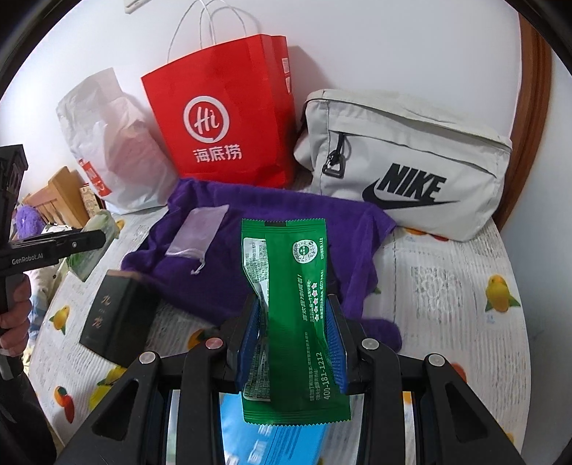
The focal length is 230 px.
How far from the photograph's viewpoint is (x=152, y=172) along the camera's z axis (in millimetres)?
390

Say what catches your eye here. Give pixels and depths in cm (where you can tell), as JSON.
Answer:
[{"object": "dark tea tin", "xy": [116, 320], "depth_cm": 19.2}, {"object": "dark green snack packet", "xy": [295, 317], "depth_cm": 10.5}, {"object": "grey Nike bag", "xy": [404, 167], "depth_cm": 25.6}, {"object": "fruit-print tablecloth", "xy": [470, 295], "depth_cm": 21.7}, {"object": "wooden chair", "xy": [58, 193]}]

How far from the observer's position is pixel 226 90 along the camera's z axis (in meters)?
0.272

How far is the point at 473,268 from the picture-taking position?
24.4 centimetres

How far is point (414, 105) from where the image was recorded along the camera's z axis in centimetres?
24.8

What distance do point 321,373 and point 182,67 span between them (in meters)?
0.397

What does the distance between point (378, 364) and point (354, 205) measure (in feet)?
0.875

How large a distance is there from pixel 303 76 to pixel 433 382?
0.441 meters

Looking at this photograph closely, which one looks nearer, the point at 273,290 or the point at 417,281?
the point at 273,290

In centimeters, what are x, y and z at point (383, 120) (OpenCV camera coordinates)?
(12.7, -14.9, 25.0)

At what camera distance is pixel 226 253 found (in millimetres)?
313

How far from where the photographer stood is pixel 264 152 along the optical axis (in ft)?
1.121

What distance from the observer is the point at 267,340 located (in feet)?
0.326

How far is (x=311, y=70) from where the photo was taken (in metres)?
0.328

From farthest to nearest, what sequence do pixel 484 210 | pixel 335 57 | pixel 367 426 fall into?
pixel 335 57 > pixel 484 210 > pixel 367 426

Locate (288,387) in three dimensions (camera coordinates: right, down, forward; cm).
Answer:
(0.1, 7.1, 8.5)

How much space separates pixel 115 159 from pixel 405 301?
0.520 m

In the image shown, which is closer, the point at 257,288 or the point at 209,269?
the point at 257,288
